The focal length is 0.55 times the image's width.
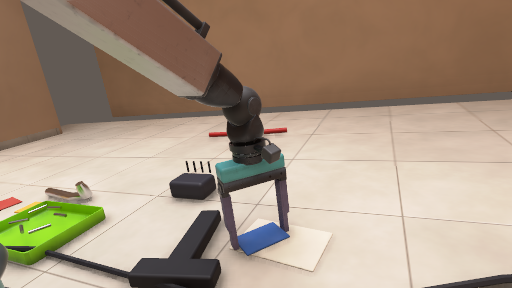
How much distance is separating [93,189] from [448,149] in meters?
1.226

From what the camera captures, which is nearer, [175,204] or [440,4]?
[175,204]

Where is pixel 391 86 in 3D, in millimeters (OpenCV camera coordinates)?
(909, -386, 1921)

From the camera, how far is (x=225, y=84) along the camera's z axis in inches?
17.68

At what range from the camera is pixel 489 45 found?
65.43 inches

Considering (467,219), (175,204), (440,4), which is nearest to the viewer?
(467,219)

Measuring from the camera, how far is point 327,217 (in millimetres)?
651

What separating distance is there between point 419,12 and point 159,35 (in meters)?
1.893

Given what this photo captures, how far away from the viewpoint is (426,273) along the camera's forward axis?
0.458m

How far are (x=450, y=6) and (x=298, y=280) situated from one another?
6.260 ft

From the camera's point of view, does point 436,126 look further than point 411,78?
No

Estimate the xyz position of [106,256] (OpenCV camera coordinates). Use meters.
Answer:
(-0.322, 0.242, 0.616)

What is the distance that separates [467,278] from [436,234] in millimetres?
114

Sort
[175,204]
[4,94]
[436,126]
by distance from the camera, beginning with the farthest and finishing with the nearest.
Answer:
[4,94]
[436,126]
[175,204]

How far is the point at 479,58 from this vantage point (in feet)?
5.569

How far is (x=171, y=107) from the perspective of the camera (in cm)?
267.8

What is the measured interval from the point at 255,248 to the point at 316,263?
0.121m

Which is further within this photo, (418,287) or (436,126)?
(436,126)

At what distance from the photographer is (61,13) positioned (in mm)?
315

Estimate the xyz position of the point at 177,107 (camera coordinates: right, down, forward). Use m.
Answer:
(-0.727, -0.338, 2.651)

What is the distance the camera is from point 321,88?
2.100 metres

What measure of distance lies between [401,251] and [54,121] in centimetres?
263.6

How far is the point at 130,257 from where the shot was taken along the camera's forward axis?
601 millimetres
